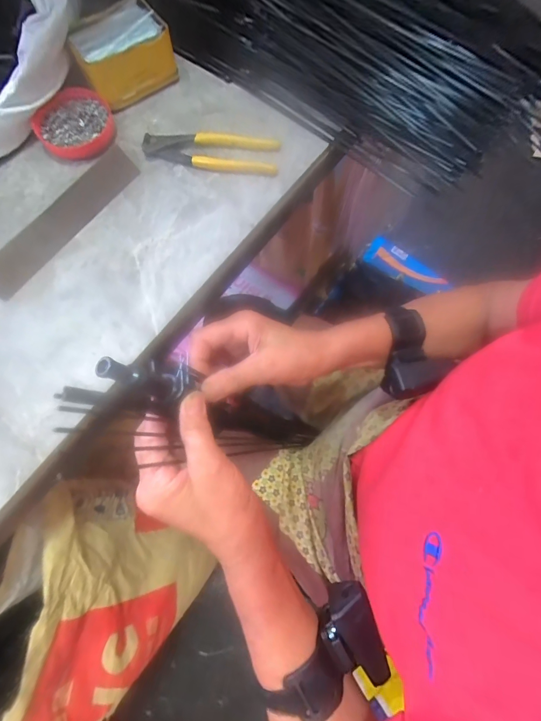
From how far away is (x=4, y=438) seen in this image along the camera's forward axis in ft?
1.16

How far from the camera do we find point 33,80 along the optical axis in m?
0.41

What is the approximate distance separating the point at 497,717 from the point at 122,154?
0.56 meters

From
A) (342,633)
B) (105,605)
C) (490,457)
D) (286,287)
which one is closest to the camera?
(490,457)

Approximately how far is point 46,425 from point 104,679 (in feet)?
1.41

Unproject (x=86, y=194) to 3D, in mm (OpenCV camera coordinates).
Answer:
(-220, -198, 418)

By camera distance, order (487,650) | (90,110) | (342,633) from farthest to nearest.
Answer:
(90,110), (342,633), (487,650)

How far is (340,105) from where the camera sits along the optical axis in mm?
443

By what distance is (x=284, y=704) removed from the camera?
247 millimetres

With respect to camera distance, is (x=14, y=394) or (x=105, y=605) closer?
(x=14, y=394)

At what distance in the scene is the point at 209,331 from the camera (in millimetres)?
310

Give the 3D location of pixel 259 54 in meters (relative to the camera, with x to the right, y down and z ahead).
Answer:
(-0.014, -0.393, 0.450)

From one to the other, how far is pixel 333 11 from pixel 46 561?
75.9cm

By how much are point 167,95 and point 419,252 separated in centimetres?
113.3

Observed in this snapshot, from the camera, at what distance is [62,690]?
467 mm

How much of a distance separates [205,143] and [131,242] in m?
0.16

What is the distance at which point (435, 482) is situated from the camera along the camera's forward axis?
23.4 centimetres

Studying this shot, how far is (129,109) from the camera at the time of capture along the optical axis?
0.46 metres

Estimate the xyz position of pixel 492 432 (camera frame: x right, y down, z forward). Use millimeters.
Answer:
(146, 47, 231)

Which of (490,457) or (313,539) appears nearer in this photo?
(490,457)

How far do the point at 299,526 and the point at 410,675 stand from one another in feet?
0.83

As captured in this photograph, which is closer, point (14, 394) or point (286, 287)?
point (14, 394)

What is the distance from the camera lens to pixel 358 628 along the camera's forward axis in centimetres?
27.0
